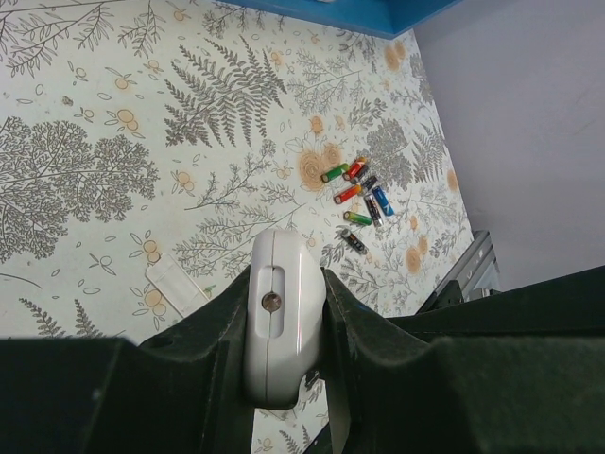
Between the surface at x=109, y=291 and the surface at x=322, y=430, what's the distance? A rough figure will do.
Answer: 246 mm
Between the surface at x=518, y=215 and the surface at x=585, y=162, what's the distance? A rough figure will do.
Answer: 135 mm
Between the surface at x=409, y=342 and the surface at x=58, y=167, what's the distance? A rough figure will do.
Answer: 241 mm
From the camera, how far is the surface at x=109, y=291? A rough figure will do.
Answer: 243 mm
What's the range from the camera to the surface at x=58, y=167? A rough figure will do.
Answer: 231 mm
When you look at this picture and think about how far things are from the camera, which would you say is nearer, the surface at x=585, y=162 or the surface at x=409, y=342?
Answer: The surface at x=409, y=342
